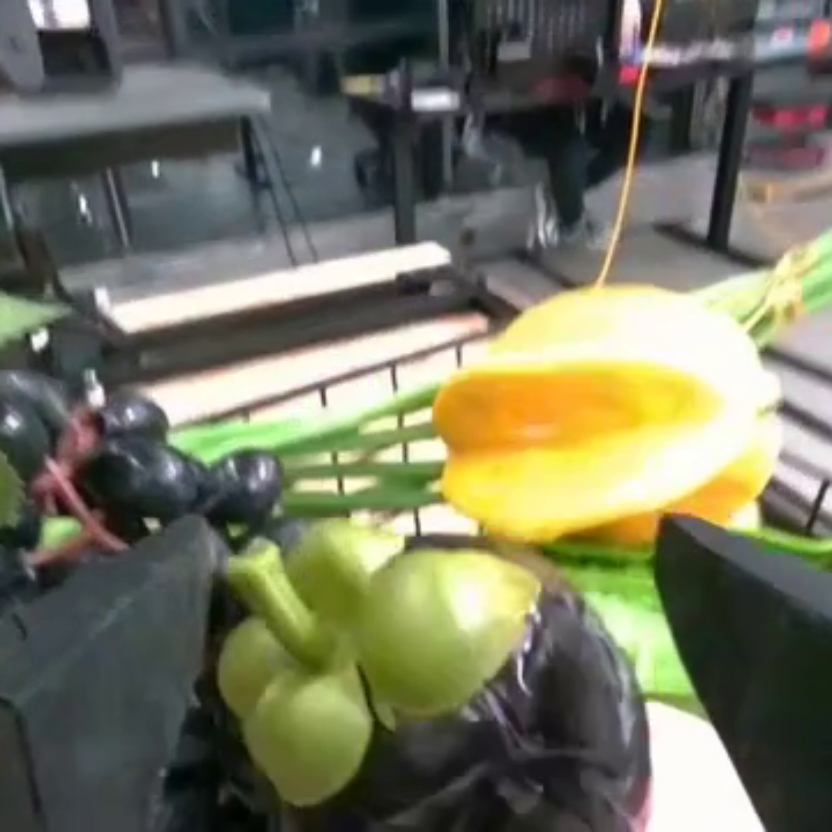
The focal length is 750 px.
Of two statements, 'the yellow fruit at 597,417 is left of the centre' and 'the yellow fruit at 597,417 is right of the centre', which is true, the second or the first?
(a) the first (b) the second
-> b
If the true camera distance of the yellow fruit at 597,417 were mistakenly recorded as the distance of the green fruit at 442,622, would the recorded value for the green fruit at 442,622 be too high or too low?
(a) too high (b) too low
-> a
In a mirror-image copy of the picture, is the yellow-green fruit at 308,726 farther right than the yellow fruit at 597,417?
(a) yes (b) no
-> a
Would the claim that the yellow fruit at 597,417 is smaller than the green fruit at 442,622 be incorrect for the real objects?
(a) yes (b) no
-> a
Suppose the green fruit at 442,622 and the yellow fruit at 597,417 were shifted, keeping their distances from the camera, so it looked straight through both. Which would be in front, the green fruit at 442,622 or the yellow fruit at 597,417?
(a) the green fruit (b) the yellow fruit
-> a
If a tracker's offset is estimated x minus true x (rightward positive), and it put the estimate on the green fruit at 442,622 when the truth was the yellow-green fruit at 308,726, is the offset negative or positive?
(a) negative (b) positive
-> b
